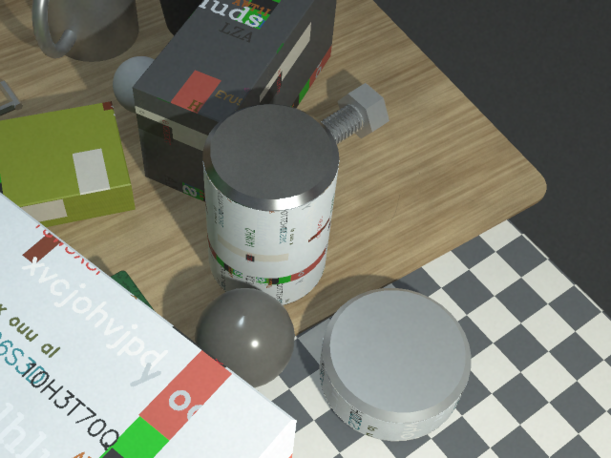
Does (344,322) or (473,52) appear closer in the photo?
(344,322)

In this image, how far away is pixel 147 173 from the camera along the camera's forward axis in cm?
61.0

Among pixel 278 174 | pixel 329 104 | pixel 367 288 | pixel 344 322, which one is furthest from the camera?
pixel 329 104

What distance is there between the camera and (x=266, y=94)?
1.903 feet

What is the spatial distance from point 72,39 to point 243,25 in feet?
0.477

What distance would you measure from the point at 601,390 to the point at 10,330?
418 millimetres

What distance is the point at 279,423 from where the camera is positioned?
0.691ft

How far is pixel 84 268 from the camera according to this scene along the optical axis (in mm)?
231

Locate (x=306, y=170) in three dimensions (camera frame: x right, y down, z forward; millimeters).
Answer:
(1, -31, 487)

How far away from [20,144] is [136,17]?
147mm

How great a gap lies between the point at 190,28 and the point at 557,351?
0.994 ft

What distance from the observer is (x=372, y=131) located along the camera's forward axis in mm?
629

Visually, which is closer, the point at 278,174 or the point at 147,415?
the point at 147,415

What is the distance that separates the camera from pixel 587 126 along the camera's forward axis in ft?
6.005

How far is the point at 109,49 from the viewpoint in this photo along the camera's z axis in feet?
2.191

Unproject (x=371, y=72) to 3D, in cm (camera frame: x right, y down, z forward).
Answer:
(4.9, -11.6, 68.2)

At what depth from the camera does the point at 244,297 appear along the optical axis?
505mm
